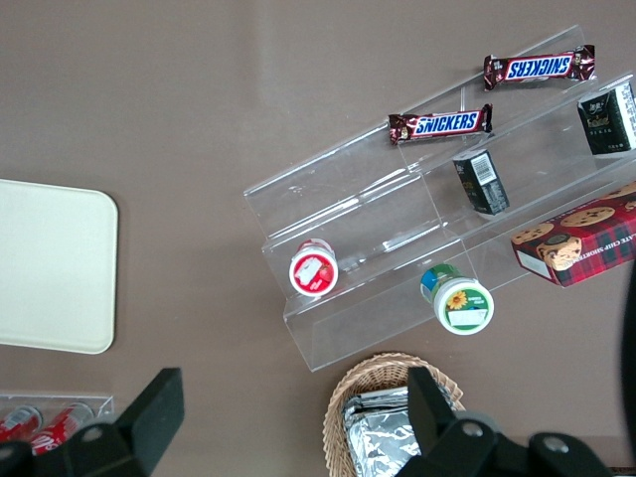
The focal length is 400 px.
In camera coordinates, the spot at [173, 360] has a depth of 24.5 inches.
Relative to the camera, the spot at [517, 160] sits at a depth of 22.1 inches.
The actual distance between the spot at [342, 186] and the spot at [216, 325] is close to 11.4 inches.
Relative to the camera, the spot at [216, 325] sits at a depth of 24.1 inches.
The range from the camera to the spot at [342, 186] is 22.5 inches.
